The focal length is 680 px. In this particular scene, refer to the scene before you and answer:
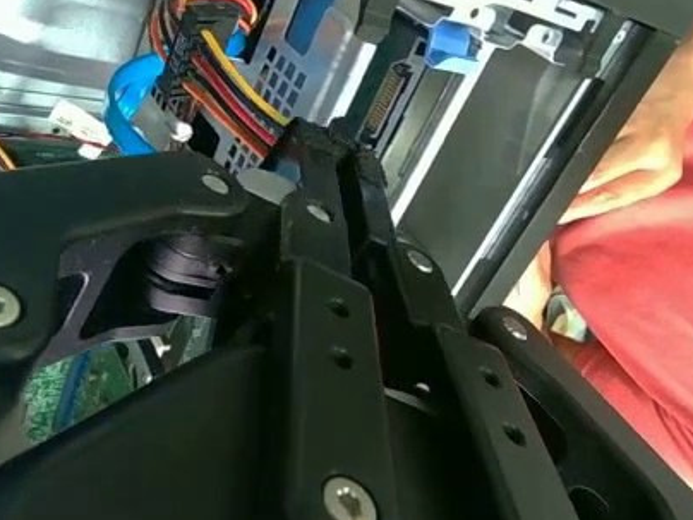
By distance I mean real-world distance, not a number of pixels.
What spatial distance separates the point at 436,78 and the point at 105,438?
16.8 cm

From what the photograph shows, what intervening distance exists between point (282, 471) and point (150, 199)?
4.8cm

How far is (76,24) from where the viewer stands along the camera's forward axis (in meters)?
0.288

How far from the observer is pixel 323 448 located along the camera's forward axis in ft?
0.225

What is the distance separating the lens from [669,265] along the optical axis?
2.435 feet

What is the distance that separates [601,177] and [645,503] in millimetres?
441

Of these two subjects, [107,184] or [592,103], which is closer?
[107,184]

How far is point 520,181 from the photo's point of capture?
0.817 feet

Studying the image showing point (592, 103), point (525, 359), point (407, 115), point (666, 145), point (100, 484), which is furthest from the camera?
point (666, 145)

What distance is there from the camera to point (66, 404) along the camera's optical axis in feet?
1.335

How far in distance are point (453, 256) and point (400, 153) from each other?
0.068 meters

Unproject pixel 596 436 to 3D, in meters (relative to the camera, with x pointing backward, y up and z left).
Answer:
(-0.106, -0.026, -0.036)

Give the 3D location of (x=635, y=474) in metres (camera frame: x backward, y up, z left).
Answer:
(-0.100, -0.029, -0.039)

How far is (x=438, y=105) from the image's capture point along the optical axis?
219 mm

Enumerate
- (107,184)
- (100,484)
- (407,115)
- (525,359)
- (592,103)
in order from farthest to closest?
1. (592,103)
2. (407,115)
3. (525,359)
4. (107,184)
5. (100,484)

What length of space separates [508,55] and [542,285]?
0.354 m

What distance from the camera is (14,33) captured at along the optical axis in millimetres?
275

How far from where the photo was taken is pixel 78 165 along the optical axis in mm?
94

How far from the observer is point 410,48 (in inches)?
7.70

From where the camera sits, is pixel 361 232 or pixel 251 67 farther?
pixel 251 67

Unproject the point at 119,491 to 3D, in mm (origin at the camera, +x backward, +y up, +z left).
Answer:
(-62, -21, 21)

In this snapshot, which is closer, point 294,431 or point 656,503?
point 294,431

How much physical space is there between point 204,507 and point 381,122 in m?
0.159
